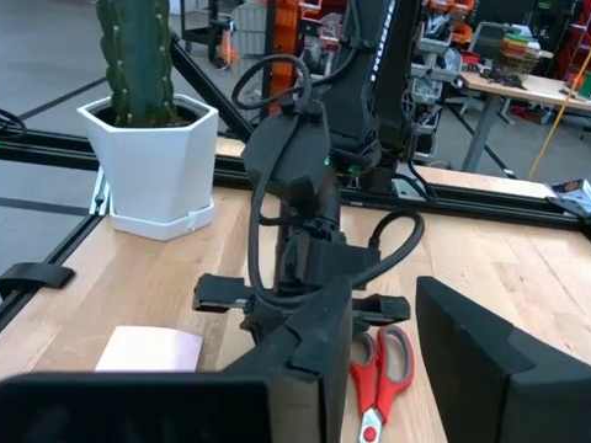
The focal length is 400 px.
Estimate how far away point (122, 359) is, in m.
0.324
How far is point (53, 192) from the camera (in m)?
1.865
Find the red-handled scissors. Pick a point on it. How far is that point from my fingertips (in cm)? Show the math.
Where the fingertips would meet: pixel (382, 291), depth ~ 10.9 cm
Red-handled scissors: pixel (379, 388), depth ~ 34.5 cm
Ahead = object depth - fingertip depth = 34.5 - 10.9 = 23.6 cm
Right of the fingertips ~ 2.1 cm
Down from the fingertips ~ 12.4 cm
Total distance = sqrt(ahead**2 + right**2 + down**2) = sqrt(23.6**2 + 2.1**2 + 12.4**2) = 26.7 cm
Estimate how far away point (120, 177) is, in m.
0.429
